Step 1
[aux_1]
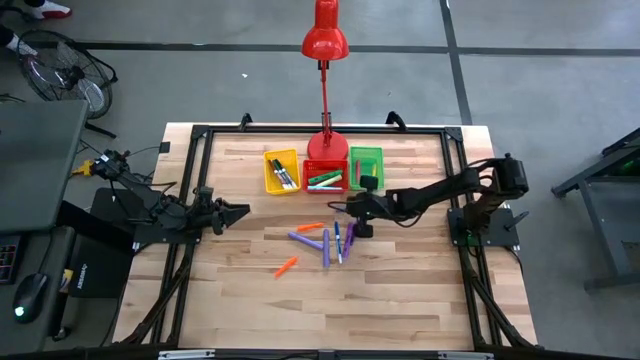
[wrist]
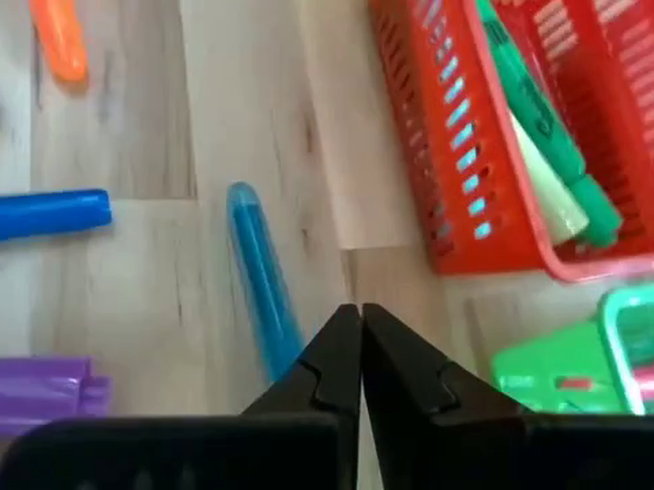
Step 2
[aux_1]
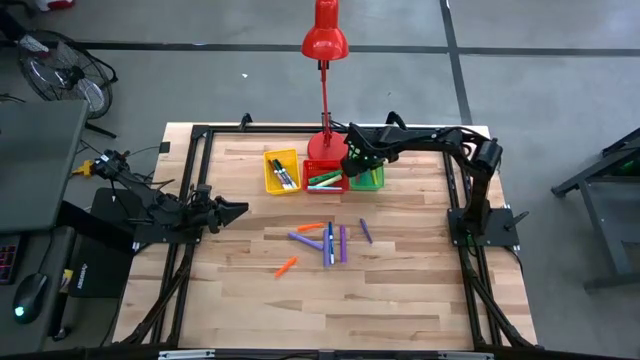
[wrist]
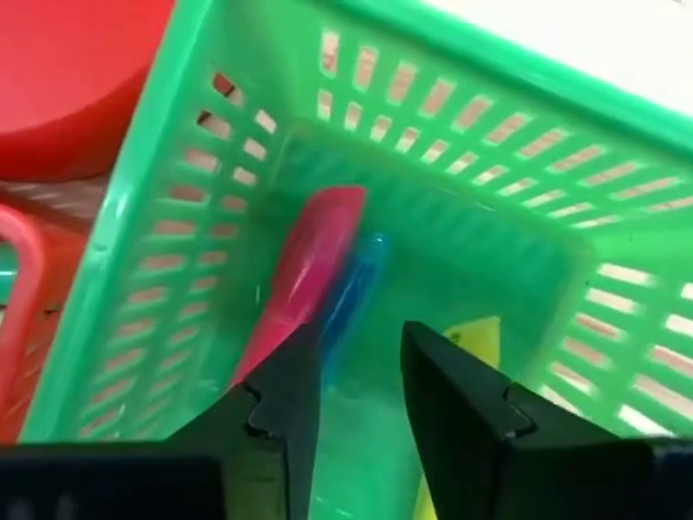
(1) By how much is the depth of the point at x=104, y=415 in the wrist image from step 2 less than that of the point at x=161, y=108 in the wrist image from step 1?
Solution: 4.6 centimeters
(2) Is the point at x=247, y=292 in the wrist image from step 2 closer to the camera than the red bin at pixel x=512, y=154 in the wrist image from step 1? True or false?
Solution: false
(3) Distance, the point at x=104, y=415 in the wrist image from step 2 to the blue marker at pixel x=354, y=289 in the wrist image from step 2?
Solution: 6.5 centimeters
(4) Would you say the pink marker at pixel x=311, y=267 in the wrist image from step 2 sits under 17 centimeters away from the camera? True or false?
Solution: true
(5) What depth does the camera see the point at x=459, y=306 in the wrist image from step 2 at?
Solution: 12.9 centimeters
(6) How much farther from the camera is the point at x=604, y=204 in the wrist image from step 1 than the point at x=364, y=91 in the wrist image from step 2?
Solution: 7.8 centimeters
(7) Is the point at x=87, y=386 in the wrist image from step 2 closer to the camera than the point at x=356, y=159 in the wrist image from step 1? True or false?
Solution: true
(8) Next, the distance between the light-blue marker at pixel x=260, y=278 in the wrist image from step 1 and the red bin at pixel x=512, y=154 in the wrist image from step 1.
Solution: 7.5 centimeters
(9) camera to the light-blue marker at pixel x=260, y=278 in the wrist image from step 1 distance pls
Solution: 12.9 centimeters
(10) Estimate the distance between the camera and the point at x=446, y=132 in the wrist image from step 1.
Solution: 13.6 centimeters
